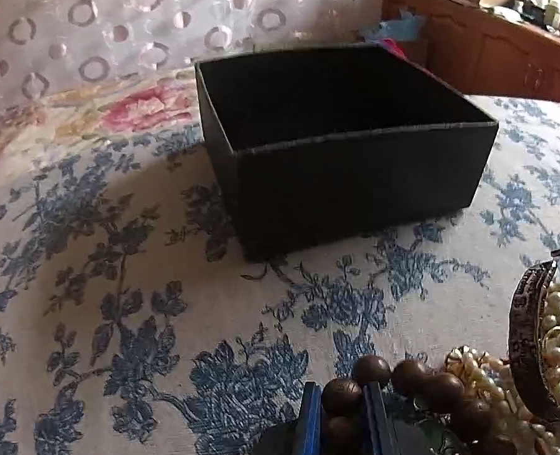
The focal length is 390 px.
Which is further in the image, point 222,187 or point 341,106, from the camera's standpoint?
point 341,106

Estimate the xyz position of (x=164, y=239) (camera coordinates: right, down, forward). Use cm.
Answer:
(-5.8, 0.5, 18.9)

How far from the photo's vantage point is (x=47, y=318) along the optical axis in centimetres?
15.7

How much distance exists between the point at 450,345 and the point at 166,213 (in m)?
0.156

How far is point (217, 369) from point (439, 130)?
0.434ft

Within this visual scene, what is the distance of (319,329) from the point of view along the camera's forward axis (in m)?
0.146

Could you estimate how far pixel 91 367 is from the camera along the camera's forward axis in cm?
13.7

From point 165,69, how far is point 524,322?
209.9 cm

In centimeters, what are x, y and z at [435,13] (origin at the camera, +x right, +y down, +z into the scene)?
(70.1, -110.8, 159.6)

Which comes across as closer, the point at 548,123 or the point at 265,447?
the point at 265,447

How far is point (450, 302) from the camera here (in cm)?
15.2

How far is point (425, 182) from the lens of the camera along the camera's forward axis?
0.171m

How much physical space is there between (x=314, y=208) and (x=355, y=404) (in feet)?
0.270

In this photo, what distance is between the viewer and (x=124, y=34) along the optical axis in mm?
1658

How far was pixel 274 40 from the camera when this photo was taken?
1.944 meters

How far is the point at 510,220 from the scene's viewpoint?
0.192 meters

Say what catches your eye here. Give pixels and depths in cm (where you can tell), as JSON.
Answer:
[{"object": "brown wooden bead bracelet", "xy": [444, 399]}, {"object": "open black box", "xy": [343, 149], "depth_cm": 14.5}, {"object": "flowered bedspread", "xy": [93, 310], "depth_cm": 15.9}]

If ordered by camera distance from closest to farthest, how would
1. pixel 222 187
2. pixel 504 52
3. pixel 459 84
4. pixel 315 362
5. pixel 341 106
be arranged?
pixel 315 362 < pixel 222 187 < pixel 341 106 < pixel 504 52 < pixel 459 84
